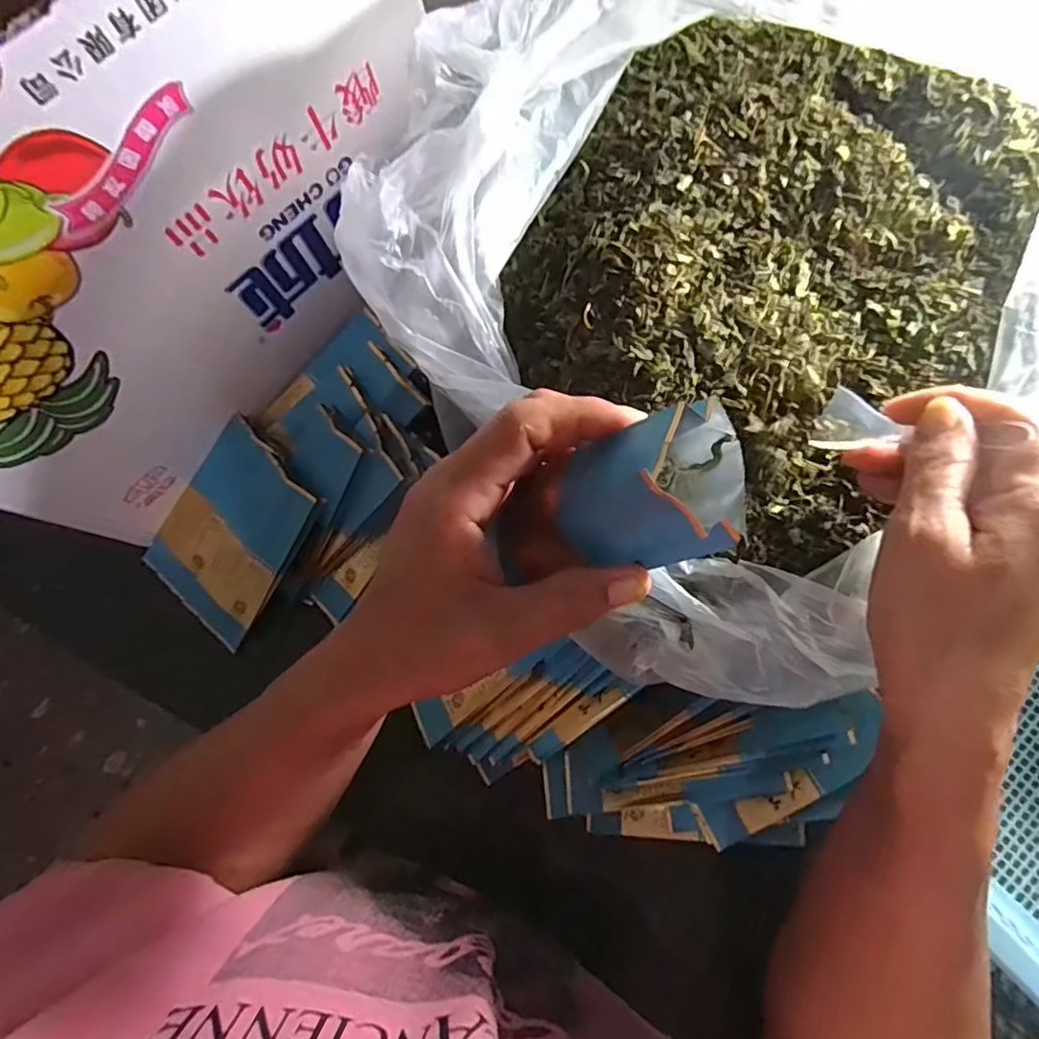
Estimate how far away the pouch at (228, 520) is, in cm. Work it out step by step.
Opposite edges: (280, 462), (186, 608)
Real size ≈ 11.7 cm
Apparent size = √((280 − 186)² + (608 − 462)²) = 174 px
Focal length ≈ 590 px
Distance from the camera = focal length × real size ÷ apparent size = 590 × 11.7 ÷ 174 = 39.7 cm
